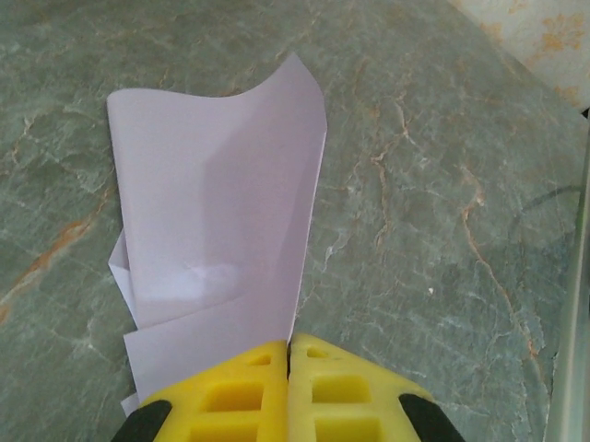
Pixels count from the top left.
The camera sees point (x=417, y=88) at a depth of 0.290 m.
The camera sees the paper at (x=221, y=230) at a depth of 0.130 m.
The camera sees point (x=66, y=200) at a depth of 0.125 m.
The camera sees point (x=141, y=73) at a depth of 0.172 m.
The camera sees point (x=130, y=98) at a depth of 0.155 m.
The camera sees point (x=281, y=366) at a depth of 0.074 m.
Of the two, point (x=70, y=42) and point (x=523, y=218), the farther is point (x=523, y=218).
